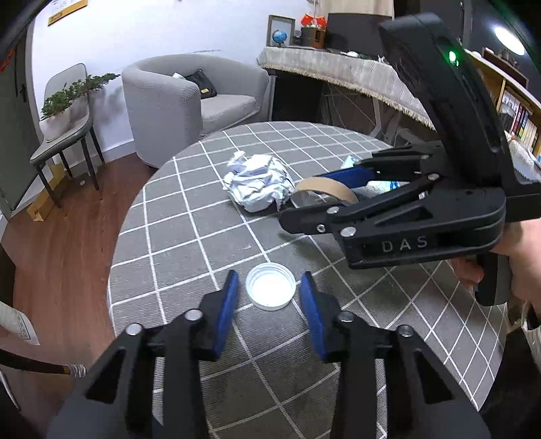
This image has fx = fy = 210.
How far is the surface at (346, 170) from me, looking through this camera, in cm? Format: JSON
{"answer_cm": 16.0}

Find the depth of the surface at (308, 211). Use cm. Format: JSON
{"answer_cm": 12.8}

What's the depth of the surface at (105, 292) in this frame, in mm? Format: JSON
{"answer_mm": 572}

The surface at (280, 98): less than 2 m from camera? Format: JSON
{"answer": true}

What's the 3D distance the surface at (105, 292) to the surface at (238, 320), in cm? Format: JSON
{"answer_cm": 77.8}

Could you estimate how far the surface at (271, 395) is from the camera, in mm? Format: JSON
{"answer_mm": 85}

